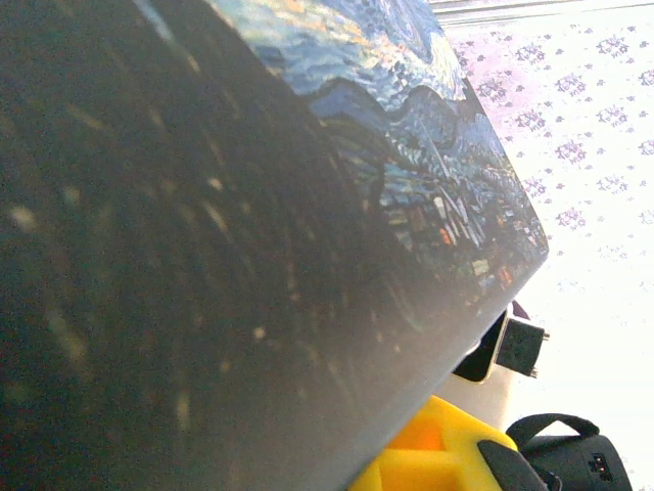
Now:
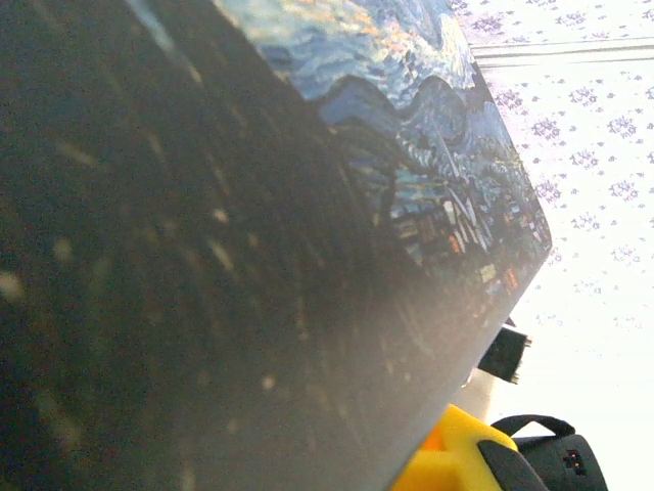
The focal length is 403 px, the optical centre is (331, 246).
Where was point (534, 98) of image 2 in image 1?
[519, 88]
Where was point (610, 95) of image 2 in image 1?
[600, 82]
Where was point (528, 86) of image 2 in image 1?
[512, 74]
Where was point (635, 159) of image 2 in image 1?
[625, 150]
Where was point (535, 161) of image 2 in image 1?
[519, 155]
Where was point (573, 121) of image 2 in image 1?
[560, 111]
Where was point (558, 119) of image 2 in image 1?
[544, 109]
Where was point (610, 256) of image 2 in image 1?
[596, 253]
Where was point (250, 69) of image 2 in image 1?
moved
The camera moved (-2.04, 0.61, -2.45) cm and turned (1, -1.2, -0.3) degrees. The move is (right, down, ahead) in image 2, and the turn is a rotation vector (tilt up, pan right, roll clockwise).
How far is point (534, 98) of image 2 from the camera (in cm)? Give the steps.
In image 1: (519, 88)
Lens distortion: small
Without the rotation = (519, 88) rotated by (-1, 1.2, 0.3) degrees = (529, 96)
Disparity in x = 529 - 534 = -5 px, too small to triangulate
Depth by eye ~ 74.5 cm
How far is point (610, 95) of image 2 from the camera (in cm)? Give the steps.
In image 1: (600, 82)
Lens distortion: small
Without the rotation = (600, 82) rotated by (-1, 1.2, 0.3) degrees = (611, 89)
Disparity in y = 89 - 95 = -6 px, too small to triangulate
Depth by eye ~ 72.6 cm
